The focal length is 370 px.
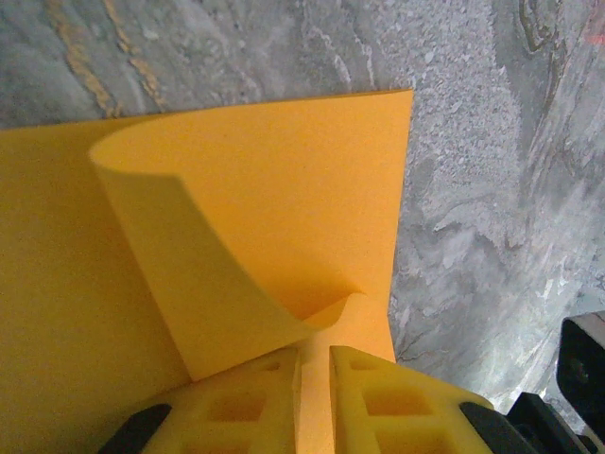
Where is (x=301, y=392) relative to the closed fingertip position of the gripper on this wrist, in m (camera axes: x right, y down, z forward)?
(-0.003, 0.006, 0.000)

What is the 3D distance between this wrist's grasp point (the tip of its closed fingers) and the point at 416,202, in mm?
56

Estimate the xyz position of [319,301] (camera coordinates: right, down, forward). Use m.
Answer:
(0.003, 0.018, 0.090)

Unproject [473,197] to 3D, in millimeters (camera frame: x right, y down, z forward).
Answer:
(63, -11, 140)

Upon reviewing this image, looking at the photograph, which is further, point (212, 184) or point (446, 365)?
point (446, 365)

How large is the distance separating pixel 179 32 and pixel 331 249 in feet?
0.175

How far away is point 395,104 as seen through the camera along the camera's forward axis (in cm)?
8.6

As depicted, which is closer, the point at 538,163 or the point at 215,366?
the point at 215,366

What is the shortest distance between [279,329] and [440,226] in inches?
2.91

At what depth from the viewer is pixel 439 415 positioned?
5.9 centimetres

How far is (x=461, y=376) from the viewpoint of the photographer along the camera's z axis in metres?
0.213

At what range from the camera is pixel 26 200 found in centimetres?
4.2

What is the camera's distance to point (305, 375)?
93mm

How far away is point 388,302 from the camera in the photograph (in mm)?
119

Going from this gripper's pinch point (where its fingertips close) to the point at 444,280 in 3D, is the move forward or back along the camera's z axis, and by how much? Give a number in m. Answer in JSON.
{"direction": "forward", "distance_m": 0.054}

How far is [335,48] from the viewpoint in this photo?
0.070m

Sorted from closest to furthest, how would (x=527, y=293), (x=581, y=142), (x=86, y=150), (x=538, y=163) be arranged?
(x=86, y=150)
(x=538, y=163)
(x=581, y=142)
(x=527, y=293)

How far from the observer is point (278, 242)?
74mm

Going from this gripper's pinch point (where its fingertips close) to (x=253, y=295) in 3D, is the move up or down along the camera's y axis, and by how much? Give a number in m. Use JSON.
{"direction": "up", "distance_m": 0.022}

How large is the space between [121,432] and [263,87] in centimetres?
5.9

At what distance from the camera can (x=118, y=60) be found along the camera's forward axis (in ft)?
0.153

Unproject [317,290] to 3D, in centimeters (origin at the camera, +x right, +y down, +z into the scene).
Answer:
(0.2, 1.5, 8.8)

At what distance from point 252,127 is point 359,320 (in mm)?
64

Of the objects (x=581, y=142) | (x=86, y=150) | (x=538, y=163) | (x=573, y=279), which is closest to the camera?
(x=86, y=150)

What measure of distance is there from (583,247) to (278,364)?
439 mm

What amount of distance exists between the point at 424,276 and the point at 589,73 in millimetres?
161

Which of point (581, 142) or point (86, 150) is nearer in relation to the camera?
point (86, 150)
